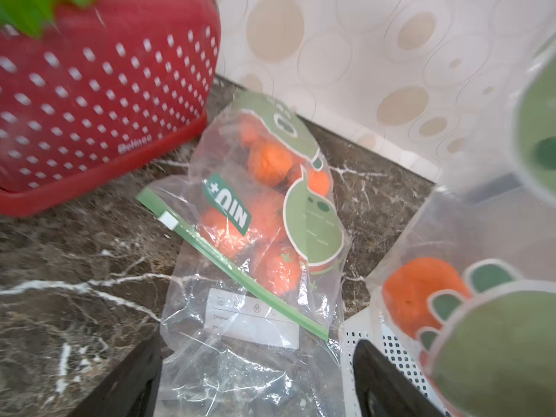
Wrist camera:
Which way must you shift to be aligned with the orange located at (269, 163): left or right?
right
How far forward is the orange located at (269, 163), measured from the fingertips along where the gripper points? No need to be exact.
9 inches
